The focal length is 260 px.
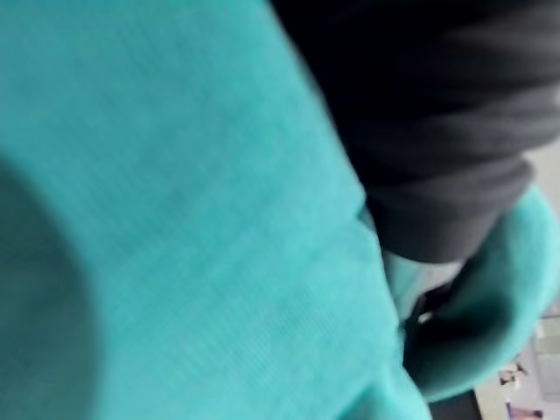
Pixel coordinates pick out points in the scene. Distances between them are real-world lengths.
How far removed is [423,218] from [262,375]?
56 millimetres

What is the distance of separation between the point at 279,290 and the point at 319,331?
0.042 feet

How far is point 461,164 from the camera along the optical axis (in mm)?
62

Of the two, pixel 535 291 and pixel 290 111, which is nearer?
pixel 290 111

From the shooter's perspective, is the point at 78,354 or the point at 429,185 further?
the point at 429,185

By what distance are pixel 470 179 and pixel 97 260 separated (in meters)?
0.077

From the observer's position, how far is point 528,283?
68 millimetres

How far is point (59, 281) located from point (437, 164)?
80 millimetres

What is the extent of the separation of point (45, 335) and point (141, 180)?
2.9 centimetres

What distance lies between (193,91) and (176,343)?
0.042 m

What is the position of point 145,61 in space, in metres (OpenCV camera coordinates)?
(-0.021, -0.023, 0.039)

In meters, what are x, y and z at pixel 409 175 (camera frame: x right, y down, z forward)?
(0.029, -0.010, 0.063)

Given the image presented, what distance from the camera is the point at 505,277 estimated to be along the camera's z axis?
69 millimetres

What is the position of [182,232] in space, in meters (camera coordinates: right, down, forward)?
(-0.018, 0.002, 0.045)

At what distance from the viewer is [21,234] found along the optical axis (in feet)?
0.127

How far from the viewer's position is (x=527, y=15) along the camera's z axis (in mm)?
42

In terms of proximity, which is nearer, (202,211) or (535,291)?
(202,211)

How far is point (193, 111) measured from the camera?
0.042 m

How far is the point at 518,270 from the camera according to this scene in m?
0.068

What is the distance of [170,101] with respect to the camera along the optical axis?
0.134 ft

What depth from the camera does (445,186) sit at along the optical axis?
0.218ft
